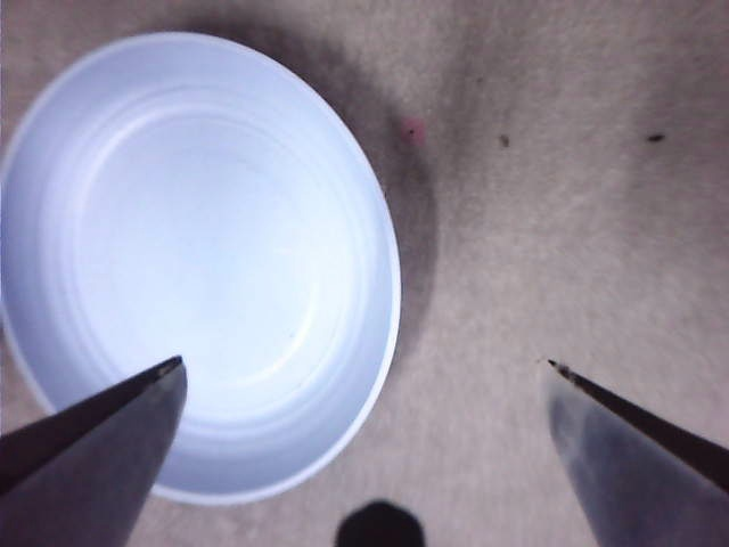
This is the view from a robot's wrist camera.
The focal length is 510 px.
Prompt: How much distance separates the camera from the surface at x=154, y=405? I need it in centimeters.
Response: Around 11.0 centimeters

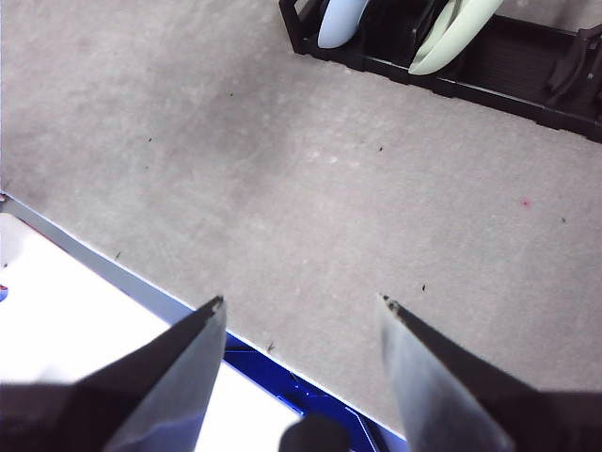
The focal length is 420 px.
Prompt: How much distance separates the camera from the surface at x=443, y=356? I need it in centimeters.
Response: Around 9.4 centimeters

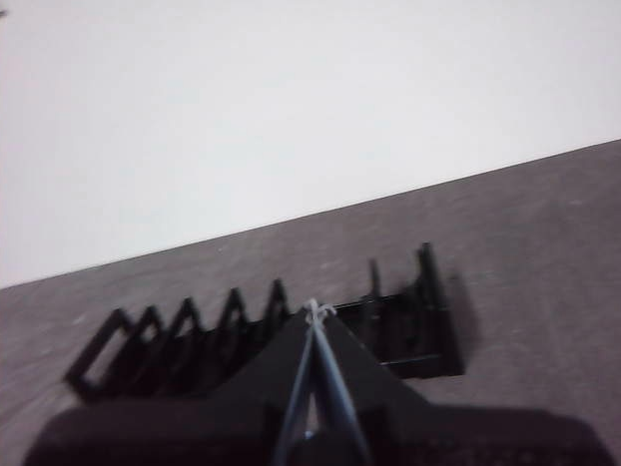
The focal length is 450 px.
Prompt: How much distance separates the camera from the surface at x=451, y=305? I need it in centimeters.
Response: Around 50.6 centimeters

